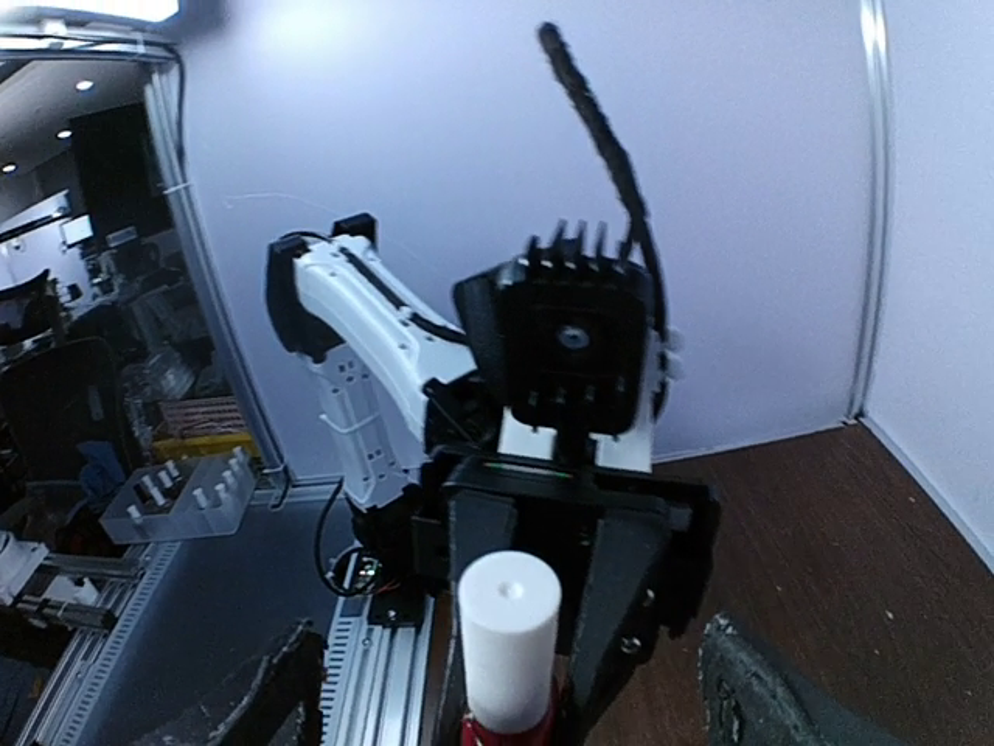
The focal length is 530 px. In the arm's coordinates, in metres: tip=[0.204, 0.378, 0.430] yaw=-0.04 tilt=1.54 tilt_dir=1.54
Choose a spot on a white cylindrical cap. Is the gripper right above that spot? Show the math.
White cylindrical cap: pixel (508, 589)
Spot straight below the gripper: (512, 651)
Error right in the image ≈ 0.003 m
Error up in the image ≈ -0.008 m (measured in the arm's xy plane; from this camera angle, the point appears above the landing spot)
Image right, in the arm's axes = (cos(yaw), sin(yaw)) = (cos(-0.04), sin(-0.04)) = (0.999, -0.040)
Image up, in the arm's axes = (-sin(yaw), cos(yaw)) = (0.040, 0.999)
Move = error right · image right + error up · image up = 0.003 · (0.999, -0.040) + (-0.008) · (0.040, 0.999) = (0.003, -0.008) m
Target = tip + move = (0.204, 0.378) + (0.003, -0.008) = (0.207, 0.370) m
Length of the move = √(0.003² + (-0.008)²) = 0.009 m
Lined up (within 0.02 m)? 0.009 < 0.02, so yes
